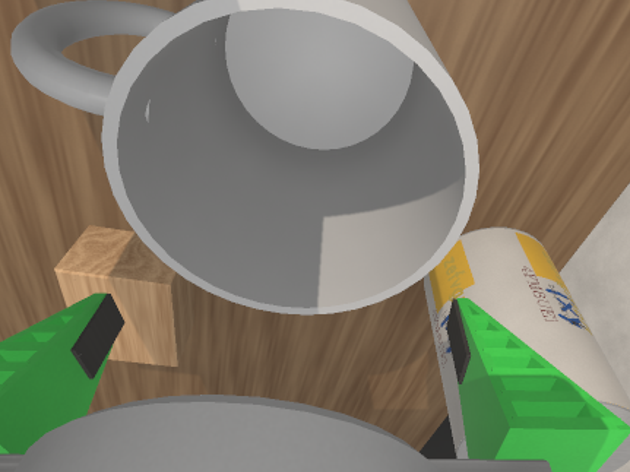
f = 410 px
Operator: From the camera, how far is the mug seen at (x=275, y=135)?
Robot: 19.5 cm.
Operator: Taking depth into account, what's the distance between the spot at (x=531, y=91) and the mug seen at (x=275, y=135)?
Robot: 11.7 cm.
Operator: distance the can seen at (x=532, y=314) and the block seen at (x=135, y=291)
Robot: 19.1 cm.
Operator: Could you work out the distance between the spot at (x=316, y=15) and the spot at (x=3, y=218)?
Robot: 20.3 cm.
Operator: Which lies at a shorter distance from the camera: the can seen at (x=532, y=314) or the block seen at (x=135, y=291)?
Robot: The can.
